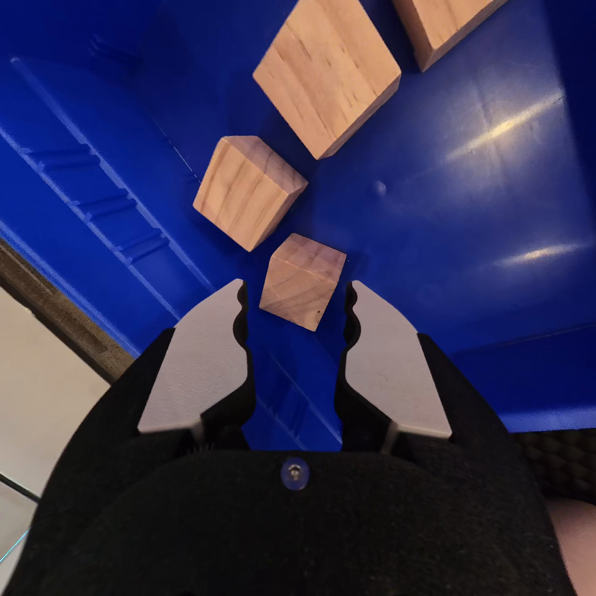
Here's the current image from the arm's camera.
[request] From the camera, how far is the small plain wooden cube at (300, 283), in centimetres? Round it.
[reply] 14 cm.
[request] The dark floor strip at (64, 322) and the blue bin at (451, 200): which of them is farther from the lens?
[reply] The farther one is the dark floor strip.
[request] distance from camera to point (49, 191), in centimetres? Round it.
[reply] Somewhere near 10 cm.
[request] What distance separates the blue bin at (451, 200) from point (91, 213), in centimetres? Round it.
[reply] I get 17 cm.
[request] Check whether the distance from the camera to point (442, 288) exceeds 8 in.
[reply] Nope.
